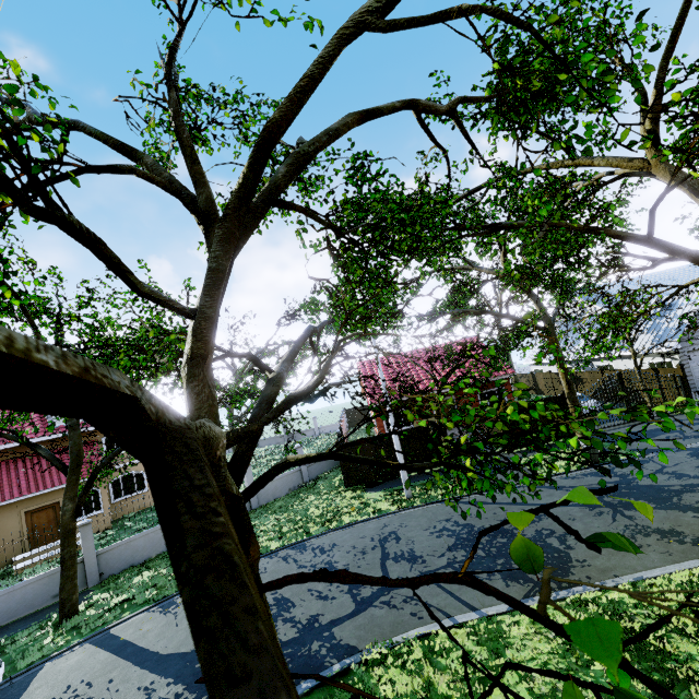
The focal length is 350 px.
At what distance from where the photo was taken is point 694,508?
1038 cm

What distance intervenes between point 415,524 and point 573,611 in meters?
6.32

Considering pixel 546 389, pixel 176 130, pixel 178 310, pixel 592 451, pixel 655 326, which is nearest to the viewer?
pixel 178 310

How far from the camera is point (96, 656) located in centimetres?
961

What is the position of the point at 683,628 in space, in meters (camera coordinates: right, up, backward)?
(6.21, -5.19, -6.50)

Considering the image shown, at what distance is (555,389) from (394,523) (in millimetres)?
25404

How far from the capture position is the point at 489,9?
3406 mm

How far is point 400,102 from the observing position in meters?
6.46

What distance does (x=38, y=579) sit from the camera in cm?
1316

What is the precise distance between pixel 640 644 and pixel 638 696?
320 inches

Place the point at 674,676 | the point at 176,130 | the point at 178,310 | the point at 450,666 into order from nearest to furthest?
the point at 178,310 < the point at 176,130 < the point at 674,676 < the point at 450,666

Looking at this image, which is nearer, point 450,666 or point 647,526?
point 450,666

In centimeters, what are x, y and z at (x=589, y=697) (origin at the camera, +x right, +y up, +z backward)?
(386, -560, -563)

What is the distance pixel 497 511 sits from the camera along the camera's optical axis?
12.9 metres

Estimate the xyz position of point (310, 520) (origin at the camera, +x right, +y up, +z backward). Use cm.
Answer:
(-174, -769, -1573)

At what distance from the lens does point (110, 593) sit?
42.0ft

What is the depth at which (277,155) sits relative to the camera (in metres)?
8.25

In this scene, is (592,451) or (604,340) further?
(592,451)

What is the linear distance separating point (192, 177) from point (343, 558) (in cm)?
1204

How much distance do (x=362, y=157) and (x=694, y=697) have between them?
10722 mm

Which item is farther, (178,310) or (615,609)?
(615,609)

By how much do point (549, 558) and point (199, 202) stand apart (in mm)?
11855

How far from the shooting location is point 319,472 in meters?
23.0
